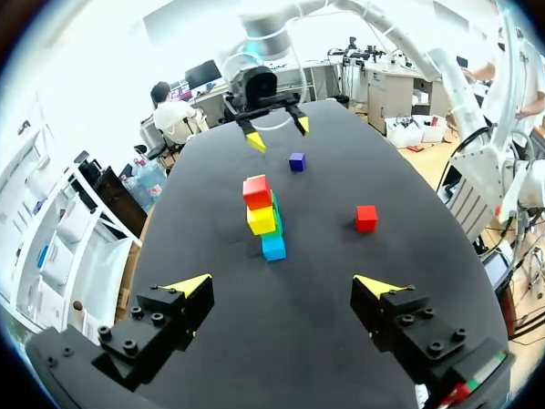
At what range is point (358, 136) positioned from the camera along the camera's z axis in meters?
0.491

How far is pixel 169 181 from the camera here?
56.1 cm

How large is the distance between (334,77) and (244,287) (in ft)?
9.998

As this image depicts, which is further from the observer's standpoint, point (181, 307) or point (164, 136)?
point (164, 136)

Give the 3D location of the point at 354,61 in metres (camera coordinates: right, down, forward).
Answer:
(0.974, -1.754, 1.691)

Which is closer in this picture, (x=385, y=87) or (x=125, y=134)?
(x=385, y=87)

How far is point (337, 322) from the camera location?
20.6 centimetres

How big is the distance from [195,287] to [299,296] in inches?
7.55

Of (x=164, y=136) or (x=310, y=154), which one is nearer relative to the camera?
(x=310, y=154)

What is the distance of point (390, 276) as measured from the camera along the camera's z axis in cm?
22.6

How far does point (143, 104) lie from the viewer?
2.190 m

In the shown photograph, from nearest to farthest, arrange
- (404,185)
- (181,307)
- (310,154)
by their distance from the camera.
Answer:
1. (181,307)
2. (404,185)
3. (310,154)

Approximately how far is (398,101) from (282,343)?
2.273 m

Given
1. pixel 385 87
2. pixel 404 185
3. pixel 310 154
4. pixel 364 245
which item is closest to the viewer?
pixel 364 245

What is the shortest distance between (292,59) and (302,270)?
9.463 feet

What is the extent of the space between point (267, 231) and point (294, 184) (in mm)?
179

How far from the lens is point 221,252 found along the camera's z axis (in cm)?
32.9

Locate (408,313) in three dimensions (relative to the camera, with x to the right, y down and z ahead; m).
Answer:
(0.061, 0.049, 0.060)

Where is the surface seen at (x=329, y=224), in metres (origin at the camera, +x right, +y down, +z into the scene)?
(0.097, 0.034, 0.318)

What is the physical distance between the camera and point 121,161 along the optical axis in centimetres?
185.5

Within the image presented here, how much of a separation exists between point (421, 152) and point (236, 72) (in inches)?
79.61

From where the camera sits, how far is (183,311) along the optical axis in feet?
0.248

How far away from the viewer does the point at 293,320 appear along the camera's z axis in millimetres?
223
